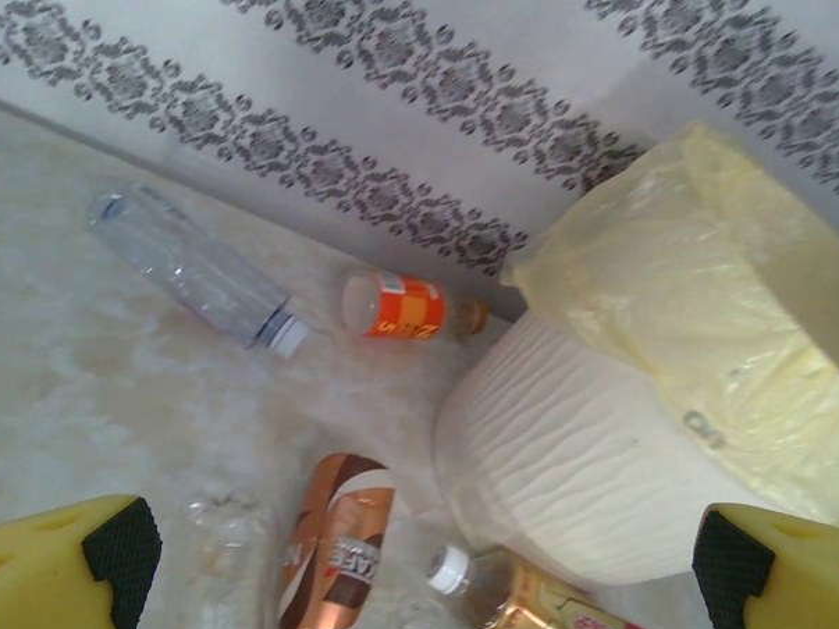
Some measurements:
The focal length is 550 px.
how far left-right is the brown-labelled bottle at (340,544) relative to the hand Approximately 5.1 centimeters to the left.
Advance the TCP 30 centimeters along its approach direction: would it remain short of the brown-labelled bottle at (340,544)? No.
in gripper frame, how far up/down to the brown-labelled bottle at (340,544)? Go 19.2 centimeters down.
